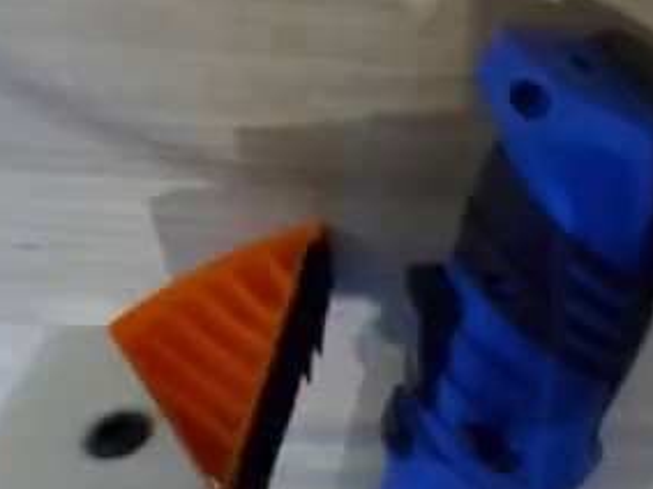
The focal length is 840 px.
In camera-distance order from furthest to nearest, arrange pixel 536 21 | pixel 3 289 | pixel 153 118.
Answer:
pixel 3 289 > pixel 153 118 > pixel 536 21

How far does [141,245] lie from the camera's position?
206 mm

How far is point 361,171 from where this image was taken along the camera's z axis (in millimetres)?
188

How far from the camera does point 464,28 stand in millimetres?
164

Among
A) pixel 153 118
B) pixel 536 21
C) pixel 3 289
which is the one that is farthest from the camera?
pixel 3 289

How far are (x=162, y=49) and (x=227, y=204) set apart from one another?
0.126 feet

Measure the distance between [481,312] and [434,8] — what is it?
0.200ft

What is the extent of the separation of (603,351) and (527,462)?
35mm

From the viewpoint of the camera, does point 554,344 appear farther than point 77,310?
No

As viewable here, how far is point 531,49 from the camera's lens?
170 mm

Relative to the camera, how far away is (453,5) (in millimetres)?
161

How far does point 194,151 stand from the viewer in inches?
7.41

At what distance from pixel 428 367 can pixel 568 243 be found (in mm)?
42

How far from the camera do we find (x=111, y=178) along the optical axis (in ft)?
0.638

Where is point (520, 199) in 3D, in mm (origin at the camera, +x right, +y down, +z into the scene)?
(42, -10, 179)

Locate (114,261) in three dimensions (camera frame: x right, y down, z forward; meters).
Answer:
(-0.048, 0.004, 0.209)

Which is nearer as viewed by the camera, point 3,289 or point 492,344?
point 492,344

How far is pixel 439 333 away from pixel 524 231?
2.8cm

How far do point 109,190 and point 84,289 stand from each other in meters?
0.031

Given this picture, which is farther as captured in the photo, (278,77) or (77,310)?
(77,310)

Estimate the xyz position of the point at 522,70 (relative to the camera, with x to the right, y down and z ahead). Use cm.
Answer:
(4.0, -3.6, 16.9)

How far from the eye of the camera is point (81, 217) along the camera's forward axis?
0.202 m

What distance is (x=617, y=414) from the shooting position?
23.2cm
